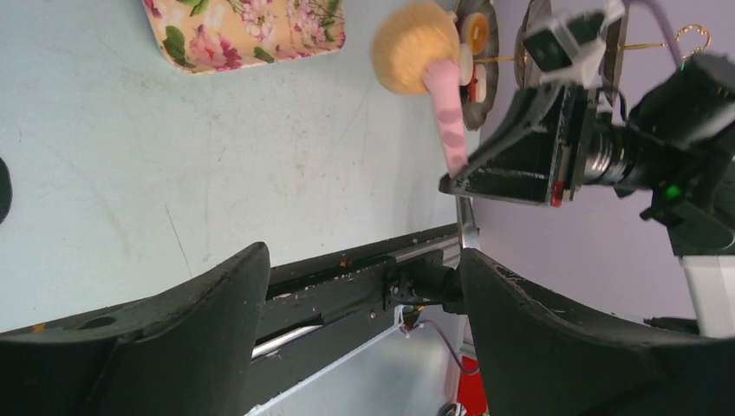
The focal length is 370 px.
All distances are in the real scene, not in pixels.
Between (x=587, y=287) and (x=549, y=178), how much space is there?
2.012ft

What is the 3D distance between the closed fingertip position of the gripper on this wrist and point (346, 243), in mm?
351

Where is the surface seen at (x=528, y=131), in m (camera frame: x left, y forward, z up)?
(-0.123, 0.289, 0.060)

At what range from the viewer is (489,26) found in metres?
0.69

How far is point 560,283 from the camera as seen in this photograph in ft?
2.67

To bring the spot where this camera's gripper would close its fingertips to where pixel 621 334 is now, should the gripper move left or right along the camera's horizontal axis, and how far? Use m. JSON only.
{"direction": "right", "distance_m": 0.046}

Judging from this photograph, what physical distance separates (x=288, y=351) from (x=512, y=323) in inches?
15.04

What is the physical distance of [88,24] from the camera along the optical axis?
240 millimetres

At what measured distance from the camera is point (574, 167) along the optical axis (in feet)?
0.94

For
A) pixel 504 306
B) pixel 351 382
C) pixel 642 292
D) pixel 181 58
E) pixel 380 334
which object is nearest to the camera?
pixel 504 306

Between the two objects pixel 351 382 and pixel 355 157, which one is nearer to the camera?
pixel 355 157

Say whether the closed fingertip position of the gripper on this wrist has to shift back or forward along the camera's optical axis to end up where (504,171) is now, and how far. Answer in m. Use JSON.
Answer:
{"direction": "forward", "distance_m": 0.148}

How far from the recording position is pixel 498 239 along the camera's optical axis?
34.91 inches

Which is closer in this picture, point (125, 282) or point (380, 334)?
point (125, 282)

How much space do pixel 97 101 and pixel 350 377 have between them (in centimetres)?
46.4

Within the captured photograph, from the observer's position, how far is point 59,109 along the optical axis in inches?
9.19

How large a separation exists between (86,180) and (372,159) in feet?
1.10

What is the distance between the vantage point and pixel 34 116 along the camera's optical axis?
8.85 inches

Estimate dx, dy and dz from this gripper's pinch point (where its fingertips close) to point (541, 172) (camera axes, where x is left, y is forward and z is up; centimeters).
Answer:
(-13.9, 14.7, 4.7)

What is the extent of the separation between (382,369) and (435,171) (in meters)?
0.36

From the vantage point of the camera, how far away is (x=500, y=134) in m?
0.31

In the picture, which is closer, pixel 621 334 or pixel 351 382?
pixel 621 334

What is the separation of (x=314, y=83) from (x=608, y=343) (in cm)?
39.7

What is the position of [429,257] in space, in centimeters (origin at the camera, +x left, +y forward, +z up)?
(-10.9, 68.5, -9.0)

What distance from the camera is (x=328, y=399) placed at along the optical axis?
20.05 inches

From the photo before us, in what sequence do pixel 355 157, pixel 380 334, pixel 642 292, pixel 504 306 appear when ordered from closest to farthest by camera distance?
pixel 504 306
pixel 355 157
pixel 380 334
pixel 642 292

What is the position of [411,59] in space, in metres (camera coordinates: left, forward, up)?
(-0.030, 0.267, 0.108)
